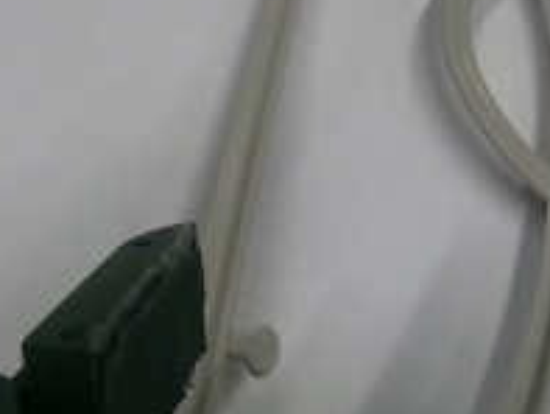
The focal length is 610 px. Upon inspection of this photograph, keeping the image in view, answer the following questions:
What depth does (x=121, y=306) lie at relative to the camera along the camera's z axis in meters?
0.074

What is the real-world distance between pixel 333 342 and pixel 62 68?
0.109m

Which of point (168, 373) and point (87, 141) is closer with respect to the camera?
point (168, 373)

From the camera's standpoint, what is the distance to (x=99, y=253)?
14.9cm

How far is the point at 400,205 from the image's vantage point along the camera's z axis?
16.1cm

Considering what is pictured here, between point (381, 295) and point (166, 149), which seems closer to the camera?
point (381, 295)

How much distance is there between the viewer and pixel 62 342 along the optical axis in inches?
2.67

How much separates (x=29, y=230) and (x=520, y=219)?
0.126m

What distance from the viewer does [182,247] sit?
90 mm

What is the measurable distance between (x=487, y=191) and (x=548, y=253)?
2.4 centimetres

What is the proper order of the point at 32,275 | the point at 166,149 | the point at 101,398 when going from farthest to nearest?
the point at 166,149 > the point at 32,275 > the point at 101,398

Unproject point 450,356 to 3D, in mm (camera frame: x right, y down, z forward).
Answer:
(42, 36, 139)

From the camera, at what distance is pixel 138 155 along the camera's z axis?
0.166 m

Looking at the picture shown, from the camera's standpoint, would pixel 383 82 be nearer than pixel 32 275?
No

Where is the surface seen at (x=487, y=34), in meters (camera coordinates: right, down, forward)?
(0.074, -0.060, 0.203)

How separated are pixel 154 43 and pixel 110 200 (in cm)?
5.7

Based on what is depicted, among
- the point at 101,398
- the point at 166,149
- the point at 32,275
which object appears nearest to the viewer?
the point at 101,398

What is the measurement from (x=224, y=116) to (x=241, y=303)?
57mm

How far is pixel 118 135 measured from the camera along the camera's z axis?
0.169 metres

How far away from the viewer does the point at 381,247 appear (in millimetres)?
154

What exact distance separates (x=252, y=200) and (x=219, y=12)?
2.85 inches

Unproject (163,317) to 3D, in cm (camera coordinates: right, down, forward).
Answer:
(-1.4, 1.5, 8.2)

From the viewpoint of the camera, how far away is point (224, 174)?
0.536ft
